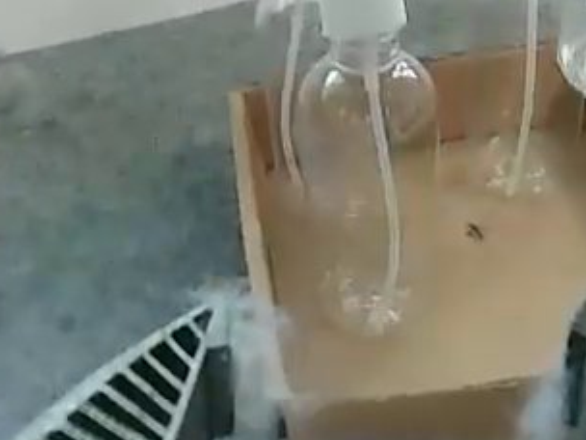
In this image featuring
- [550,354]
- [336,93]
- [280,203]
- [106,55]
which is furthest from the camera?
[106,55]

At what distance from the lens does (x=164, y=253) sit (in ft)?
1.085

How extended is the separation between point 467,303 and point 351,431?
80 mm

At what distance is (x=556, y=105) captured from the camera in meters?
0.364

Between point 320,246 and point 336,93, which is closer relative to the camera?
point 336,93

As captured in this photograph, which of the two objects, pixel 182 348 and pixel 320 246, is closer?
pixel 182 348

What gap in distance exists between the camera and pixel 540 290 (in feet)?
0.982

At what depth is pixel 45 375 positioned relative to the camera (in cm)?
29.2

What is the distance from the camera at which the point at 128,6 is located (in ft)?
1.498

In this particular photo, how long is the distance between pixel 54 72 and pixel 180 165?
11.0 cm

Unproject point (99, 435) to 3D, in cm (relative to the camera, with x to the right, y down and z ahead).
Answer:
(-2.2, 2.5, 10.1)

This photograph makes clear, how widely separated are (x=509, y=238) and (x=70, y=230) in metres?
0.169

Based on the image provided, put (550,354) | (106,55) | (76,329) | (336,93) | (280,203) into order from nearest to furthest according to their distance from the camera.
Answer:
1. (336,93)
2. (550,354)
3. (76,329)
4. (280,203)
5. (106,55)

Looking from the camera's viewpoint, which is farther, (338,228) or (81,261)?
(81,261)

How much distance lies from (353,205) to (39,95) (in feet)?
0.710

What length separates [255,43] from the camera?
1.442 feet

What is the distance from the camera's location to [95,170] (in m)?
0.372

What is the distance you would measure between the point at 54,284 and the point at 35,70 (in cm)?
15.9

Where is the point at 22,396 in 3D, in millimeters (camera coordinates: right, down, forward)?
(-88, 57, 286)

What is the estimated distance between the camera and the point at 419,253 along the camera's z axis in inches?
12.51

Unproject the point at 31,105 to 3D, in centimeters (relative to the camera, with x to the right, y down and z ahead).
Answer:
(-12.6, -5.5, 41.5)

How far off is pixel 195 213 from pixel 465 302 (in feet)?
0.370

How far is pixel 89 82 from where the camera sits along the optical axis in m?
0.427
